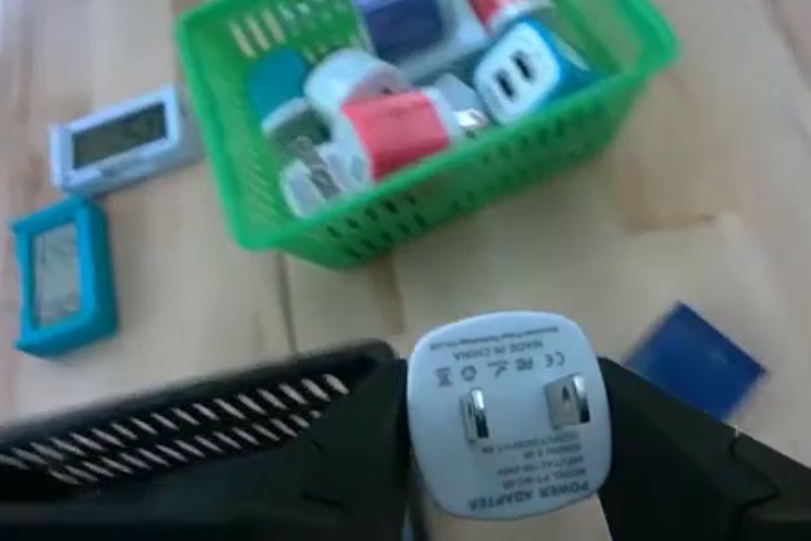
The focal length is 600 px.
Which is horizontally closer to the right edge of the image, the white plug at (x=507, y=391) or the blue clock? Return JSON.
=> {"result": "the white plug"}
Using screen coordinates where y increases downward, is the dy needed to move a cursor from the white plug to the blue clock positive or negative? Return JSON.
=> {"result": "negative"}
If the robot grabbed the blue clock when it meant to grab the white plug, did it err to the right or left? Return JSON.
=> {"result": "left"}
Which would a tape measure from the camera show a bigger reading for, the blue clock or the white plug? Return JSON.
=> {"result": "the blue clock"}
To get the dark blue plug block at (x=687, y=360) sharp after focusing on the white plug, would the focus have to move closer in? Return JSON.
=> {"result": "no"}
Rejecting the object shown higher in the frame, which of the white plug or the blue clock would be chosen? Return JSON.
=> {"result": "the white plug"}
